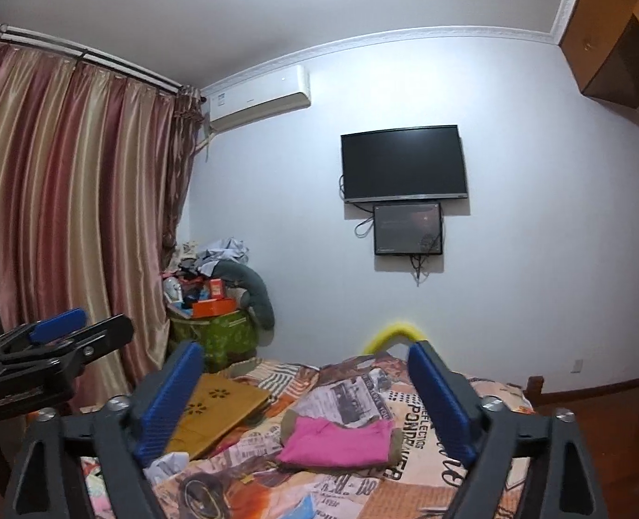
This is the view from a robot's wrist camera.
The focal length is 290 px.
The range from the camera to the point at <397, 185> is 61.3 inches.
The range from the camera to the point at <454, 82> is 56.7 inches.
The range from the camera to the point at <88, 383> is 43.5 inches.
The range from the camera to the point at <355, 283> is 68.4 inches.
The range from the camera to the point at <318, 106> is 70.5 inches.
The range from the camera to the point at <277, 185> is 75.5 inches.
